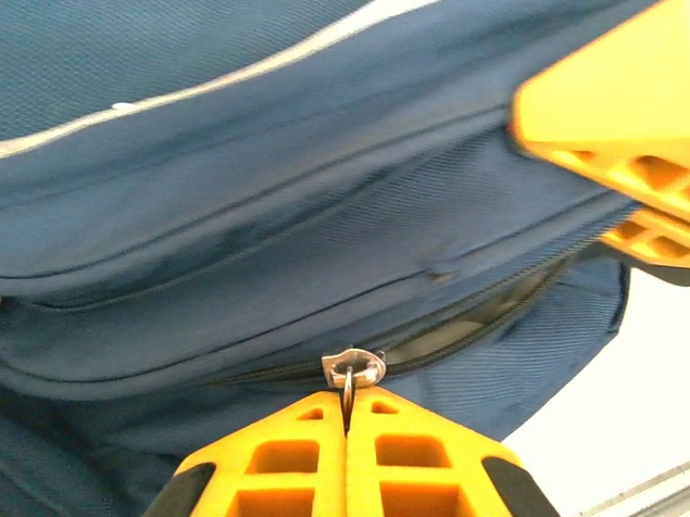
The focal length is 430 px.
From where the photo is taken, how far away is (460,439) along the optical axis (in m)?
0.069

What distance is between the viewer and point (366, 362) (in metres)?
0.093

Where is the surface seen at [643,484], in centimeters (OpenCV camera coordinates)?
(20.0, 15.1, 28.3)

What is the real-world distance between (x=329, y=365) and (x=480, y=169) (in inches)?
2.27

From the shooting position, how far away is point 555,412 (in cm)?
27.3

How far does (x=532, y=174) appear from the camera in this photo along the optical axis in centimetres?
10.3

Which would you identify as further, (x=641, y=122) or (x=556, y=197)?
(x=556, y=197)

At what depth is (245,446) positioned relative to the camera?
0.069m

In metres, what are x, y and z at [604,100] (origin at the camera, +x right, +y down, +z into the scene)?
(0.055, -0.033, 0.088)

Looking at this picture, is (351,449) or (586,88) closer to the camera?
(351,449)

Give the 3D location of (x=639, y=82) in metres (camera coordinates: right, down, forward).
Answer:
(0.059, -0.036, 0.085)

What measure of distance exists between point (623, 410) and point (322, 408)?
302mm

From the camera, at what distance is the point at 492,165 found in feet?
0.332

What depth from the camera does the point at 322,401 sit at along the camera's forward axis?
0.085m

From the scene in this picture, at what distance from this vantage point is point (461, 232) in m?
0.103

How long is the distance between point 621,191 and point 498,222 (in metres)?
0.029

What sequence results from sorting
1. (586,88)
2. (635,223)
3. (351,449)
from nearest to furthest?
(351,449)
(586,88)
(635,223)

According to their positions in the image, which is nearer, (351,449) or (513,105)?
(351,449)

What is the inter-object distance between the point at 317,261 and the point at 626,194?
0.247 ft

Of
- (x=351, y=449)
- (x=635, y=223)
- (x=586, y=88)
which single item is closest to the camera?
(x=351, y=449)

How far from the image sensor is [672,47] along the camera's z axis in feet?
0.271

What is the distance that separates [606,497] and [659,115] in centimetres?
28.1

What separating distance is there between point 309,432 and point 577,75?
93 mm
